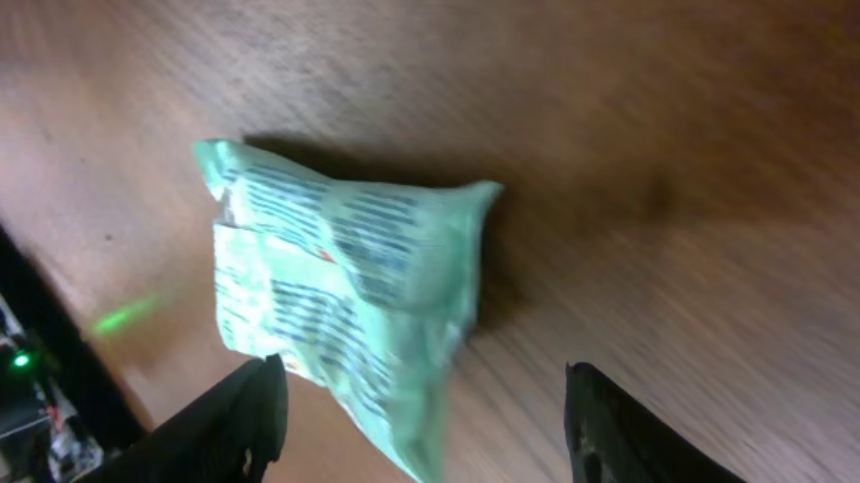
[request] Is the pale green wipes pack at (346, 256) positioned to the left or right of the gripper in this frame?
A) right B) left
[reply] B
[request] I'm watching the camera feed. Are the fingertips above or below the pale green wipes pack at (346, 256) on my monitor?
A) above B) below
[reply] B
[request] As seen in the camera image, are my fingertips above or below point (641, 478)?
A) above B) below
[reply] A
